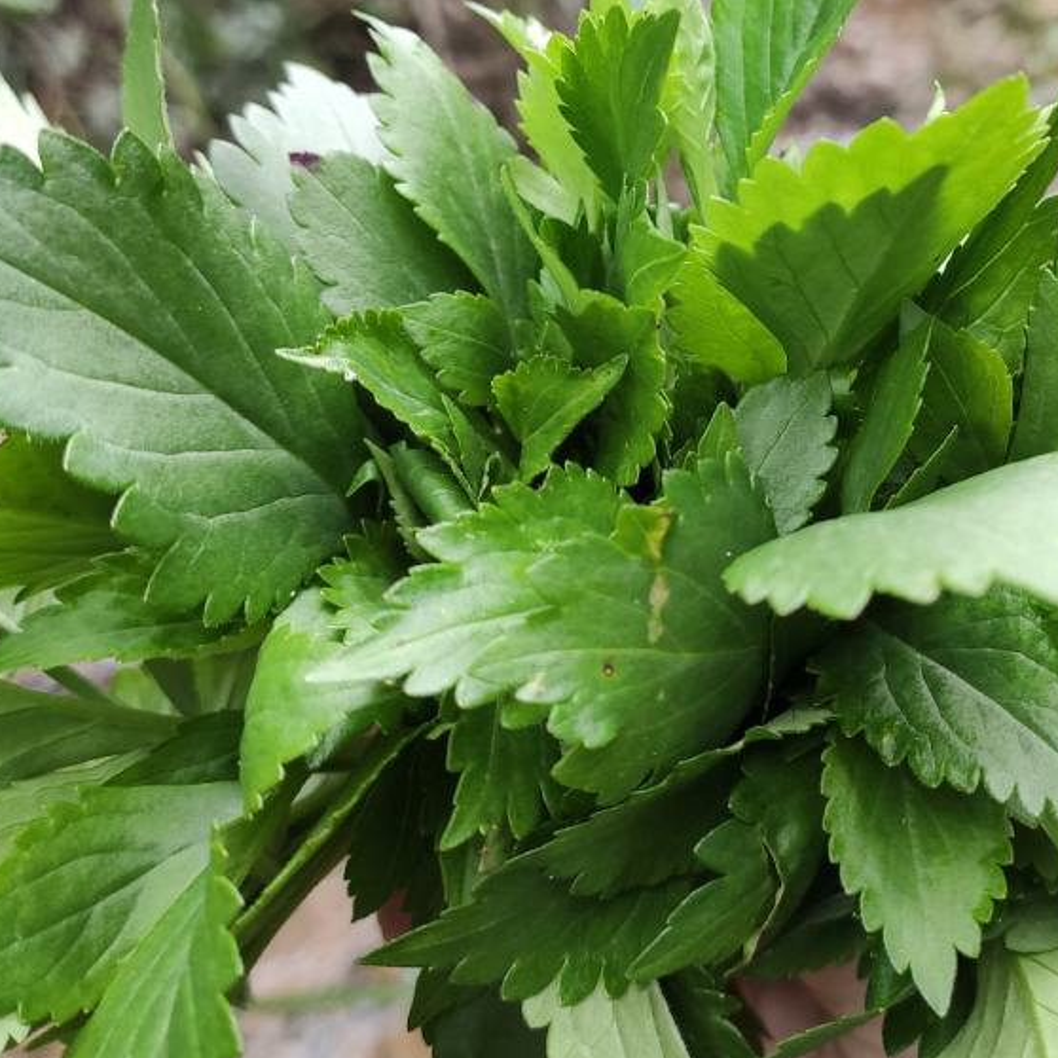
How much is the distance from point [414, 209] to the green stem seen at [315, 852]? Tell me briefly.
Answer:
I get 9.5 centimeters.
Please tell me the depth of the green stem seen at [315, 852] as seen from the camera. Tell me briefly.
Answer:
22.8 centimeters or so.
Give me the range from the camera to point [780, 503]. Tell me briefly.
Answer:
The camera is 22.0 centimeters from point [780, 503].
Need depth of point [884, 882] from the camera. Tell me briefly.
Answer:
21.3 centimeters or so.
